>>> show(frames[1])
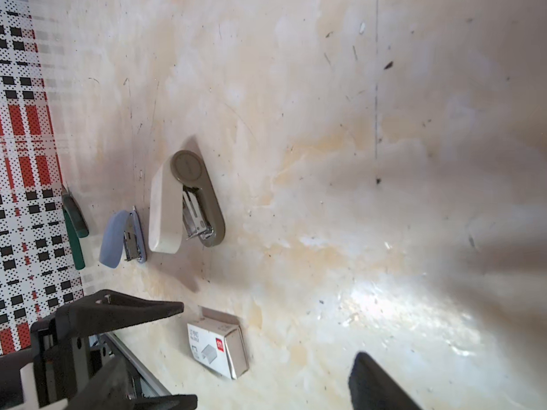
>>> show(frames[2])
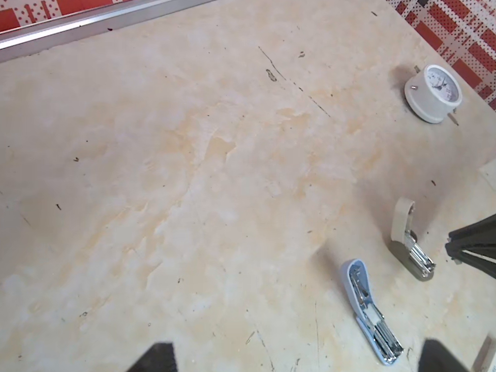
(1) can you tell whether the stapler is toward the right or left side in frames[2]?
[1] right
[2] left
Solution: 1
